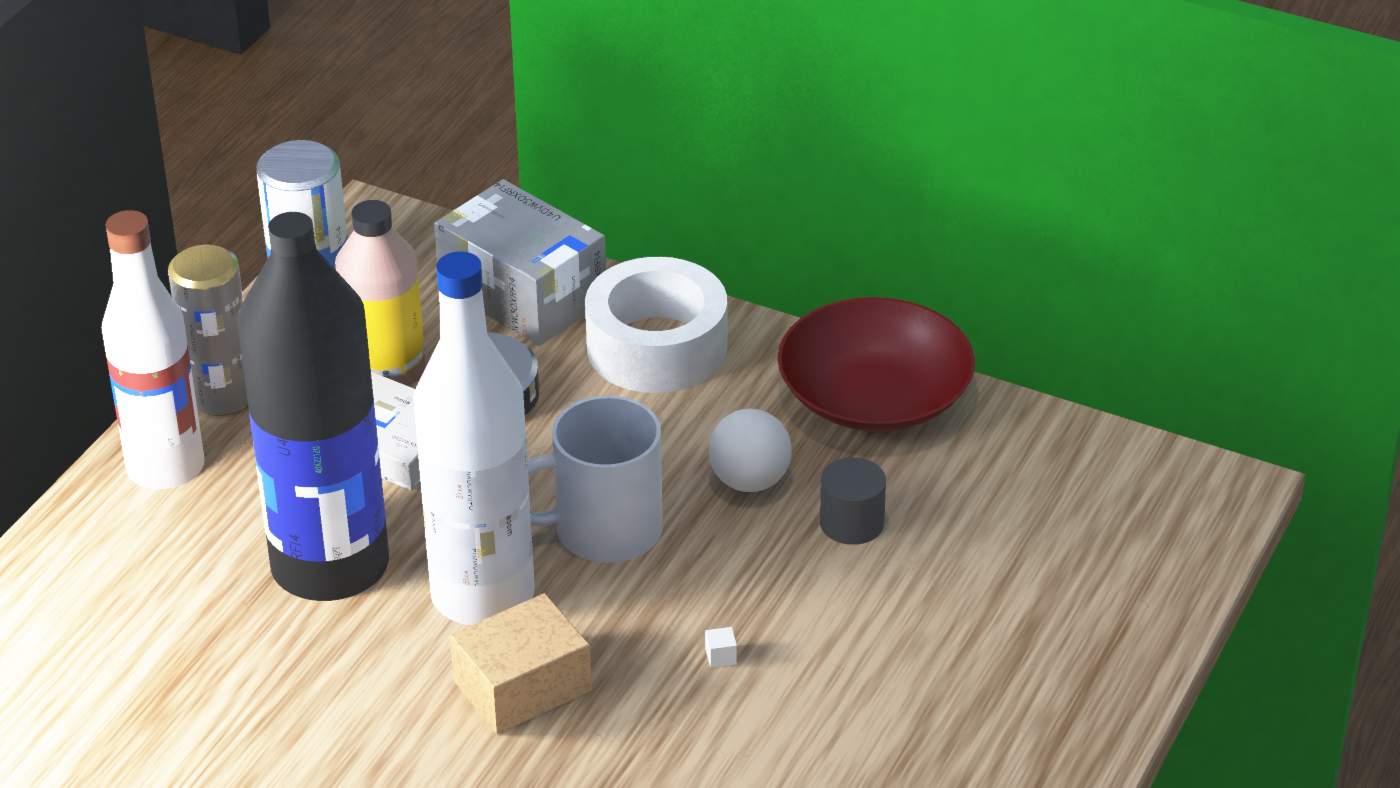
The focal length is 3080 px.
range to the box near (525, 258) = 2.44 meters.
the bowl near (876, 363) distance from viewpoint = 2.44 meters.
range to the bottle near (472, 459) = 2.12 meters.
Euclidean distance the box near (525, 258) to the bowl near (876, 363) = 0.29 meters.
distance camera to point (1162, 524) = 2.30 meters.
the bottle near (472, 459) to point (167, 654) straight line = 0.28 meters.
